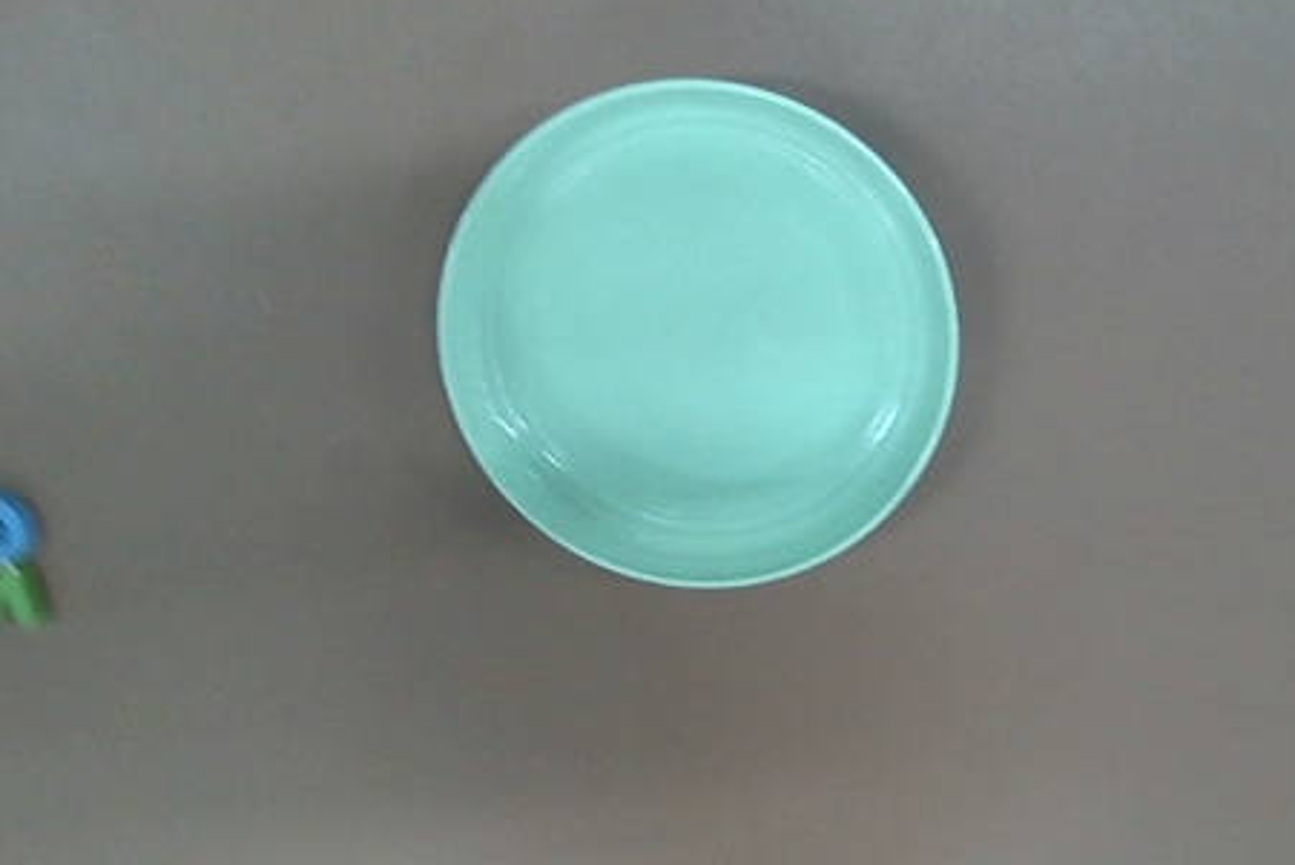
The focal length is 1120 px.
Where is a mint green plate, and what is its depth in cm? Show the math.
Location: (699, 311)
Edges: (440, 333), (957, 333)
Apparent span = 957 - 440 = 517 px
Real span: about 19.7 cm
Distance = focal length * real span / apparent span = 1120 * 19.7 / 517 = 42.7 cm
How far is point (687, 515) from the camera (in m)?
0.472
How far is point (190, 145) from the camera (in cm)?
42.5
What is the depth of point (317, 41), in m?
0.411
